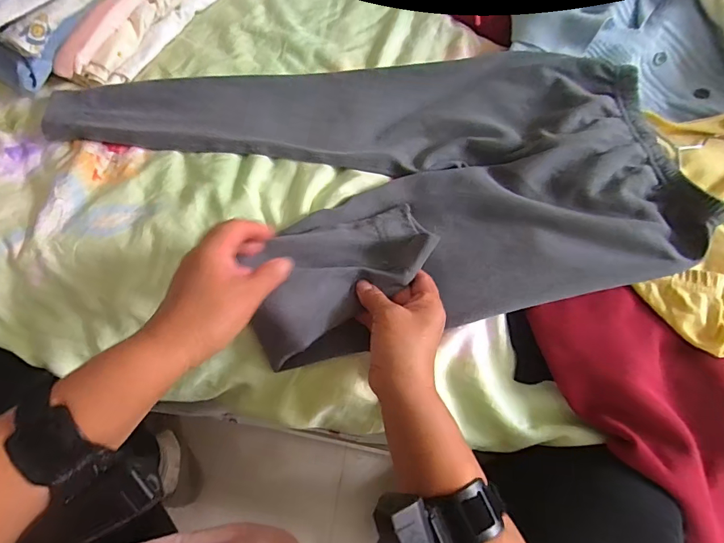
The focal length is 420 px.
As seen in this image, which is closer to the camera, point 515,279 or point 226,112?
point 515,279

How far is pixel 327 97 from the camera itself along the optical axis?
0.531 metres

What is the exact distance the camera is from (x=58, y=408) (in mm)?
238

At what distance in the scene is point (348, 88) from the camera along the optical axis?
54.0 centimetres

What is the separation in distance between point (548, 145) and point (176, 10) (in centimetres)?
52.3

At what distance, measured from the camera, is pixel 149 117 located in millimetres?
478

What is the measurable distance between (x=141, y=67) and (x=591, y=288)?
61.1 cm

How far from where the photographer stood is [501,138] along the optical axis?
0.495 m

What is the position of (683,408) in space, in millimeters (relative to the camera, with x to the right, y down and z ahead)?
(293, 126, 414)

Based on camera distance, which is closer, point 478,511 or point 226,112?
point 478,511

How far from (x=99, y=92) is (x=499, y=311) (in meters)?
0.537

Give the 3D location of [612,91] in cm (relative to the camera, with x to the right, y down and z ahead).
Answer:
(29.0, -21.1, 52.0)

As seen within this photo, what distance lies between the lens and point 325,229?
427mm

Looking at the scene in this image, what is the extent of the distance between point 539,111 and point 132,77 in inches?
20.67

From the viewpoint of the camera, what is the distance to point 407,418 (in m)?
0.339

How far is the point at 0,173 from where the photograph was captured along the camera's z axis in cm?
45.5

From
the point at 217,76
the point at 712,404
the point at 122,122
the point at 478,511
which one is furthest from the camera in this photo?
the point at 217,76

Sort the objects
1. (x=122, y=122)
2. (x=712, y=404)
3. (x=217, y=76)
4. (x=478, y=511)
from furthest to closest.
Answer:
(x=217, y=76), (x=122, y=122), (x=712, y=404), (x=478, y=511)

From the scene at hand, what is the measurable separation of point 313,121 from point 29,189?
1.115 feet

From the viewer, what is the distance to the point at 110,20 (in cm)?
51.7

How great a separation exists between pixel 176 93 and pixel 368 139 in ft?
0.820

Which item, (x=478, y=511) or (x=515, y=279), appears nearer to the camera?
(x=478, y=511)

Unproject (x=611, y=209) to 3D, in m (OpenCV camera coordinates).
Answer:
(0.240, -0.060, 0.432)
